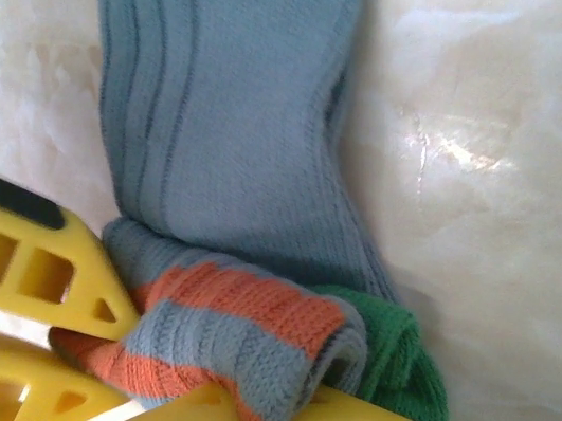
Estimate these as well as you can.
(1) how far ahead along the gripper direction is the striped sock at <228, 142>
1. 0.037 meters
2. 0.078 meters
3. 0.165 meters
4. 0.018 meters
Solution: 1. 0.037 meters
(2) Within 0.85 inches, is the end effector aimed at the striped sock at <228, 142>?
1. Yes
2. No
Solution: 2. No
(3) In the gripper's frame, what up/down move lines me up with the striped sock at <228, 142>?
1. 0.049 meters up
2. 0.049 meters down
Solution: 1. 0.049 meters up
